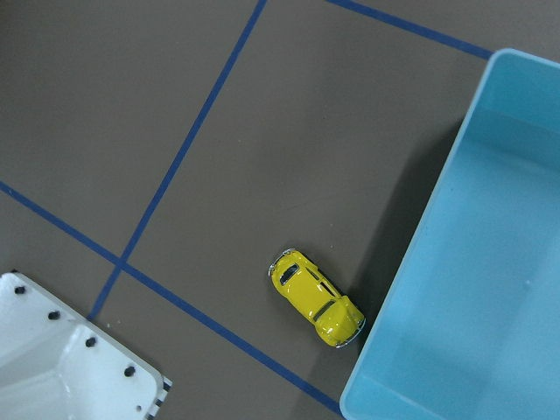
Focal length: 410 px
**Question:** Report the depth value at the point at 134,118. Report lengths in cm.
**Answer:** 50 centimeters

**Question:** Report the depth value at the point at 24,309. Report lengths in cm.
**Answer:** 49 centimeters

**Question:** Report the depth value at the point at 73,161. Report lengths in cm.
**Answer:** 52 centimeters

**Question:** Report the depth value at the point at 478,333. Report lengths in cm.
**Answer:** 39 centimeters

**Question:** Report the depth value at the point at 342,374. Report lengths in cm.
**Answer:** 42 centimeters

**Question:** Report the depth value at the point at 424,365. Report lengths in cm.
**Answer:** 40 centimeters

